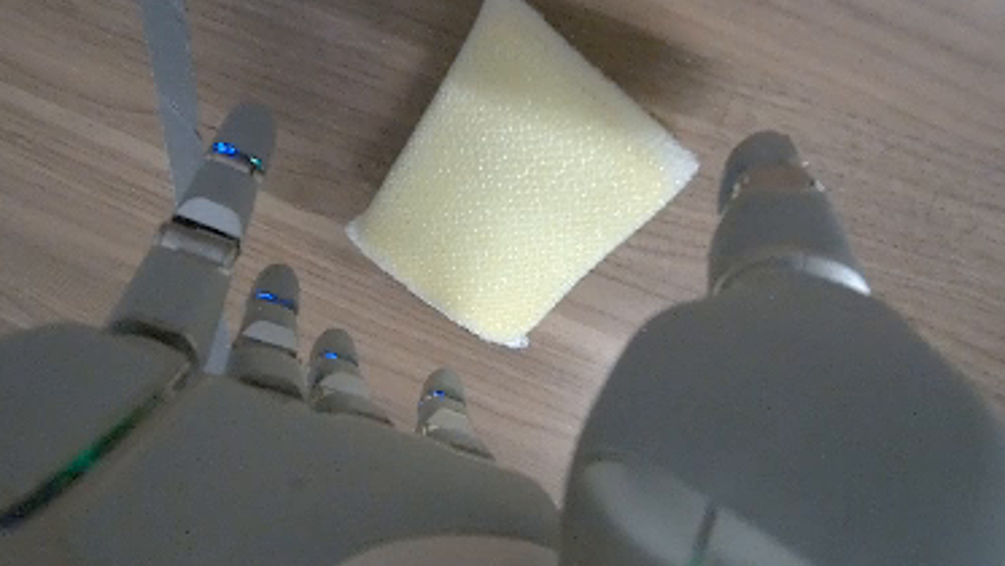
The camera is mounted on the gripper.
How far away does the pale yellow sponge sit from the point where this was shot?
17.7 cm
From this photo, how wide is the pale yellow sponge?
6.9 cm
